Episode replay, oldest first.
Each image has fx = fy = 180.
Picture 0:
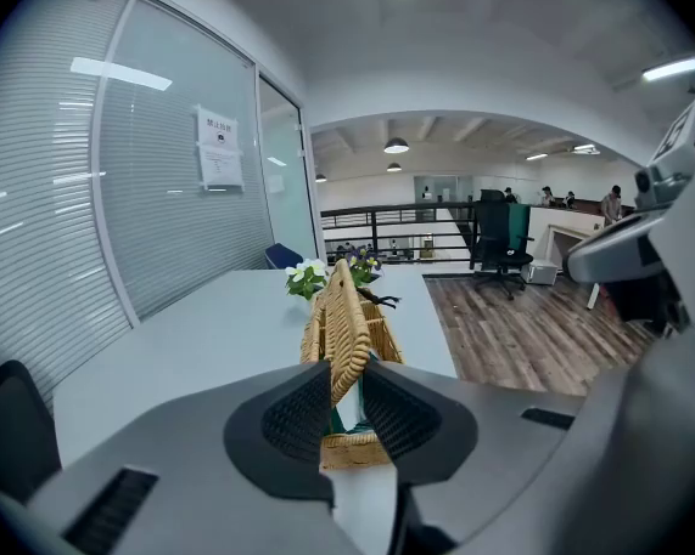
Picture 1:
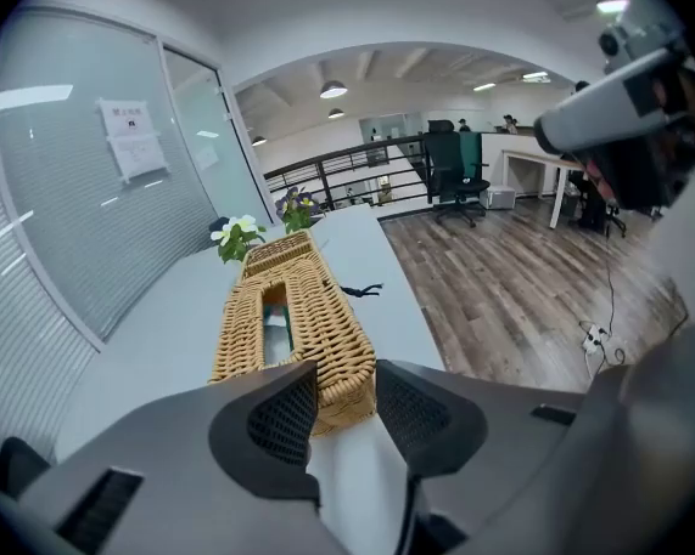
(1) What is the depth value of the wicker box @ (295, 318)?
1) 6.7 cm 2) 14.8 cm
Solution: 2)
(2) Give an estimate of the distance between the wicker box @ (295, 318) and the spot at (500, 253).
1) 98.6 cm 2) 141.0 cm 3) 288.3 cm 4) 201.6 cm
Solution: 4)
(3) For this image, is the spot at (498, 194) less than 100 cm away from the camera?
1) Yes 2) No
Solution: 2)
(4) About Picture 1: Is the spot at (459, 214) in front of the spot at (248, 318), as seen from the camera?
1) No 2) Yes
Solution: 1)
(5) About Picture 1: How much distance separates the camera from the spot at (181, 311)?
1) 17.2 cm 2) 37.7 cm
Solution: 2)
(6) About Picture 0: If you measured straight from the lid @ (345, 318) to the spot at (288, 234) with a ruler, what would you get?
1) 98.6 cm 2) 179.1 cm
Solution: 2)
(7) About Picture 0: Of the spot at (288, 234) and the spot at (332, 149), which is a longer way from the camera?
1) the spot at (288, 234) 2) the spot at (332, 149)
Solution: 2)
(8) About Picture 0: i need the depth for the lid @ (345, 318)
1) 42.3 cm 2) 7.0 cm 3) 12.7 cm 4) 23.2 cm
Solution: 3)
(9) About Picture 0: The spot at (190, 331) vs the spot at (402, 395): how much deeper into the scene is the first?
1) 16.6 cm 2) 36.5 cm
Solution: 2)
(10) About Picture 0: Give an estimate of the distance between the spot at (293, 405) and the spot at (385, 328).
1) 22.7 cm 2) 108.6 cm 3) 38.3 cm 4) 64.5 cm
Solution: 1)
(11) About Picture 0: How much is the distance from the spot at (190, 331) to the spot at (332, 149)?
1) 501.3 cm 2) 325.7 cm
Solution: 1)
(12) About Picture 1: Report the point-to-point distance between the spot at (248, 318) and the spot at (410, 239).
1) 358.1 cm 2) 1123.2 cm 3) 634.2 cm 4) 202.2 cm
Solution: 4)
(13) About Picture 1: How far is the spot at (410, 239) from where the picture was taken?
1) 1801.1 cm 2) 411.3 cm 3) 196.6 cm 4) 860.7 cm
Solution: 3)
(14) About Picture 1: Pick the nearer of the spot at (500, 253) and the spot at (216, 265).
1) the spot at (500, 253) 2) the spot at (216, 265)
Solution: 2)
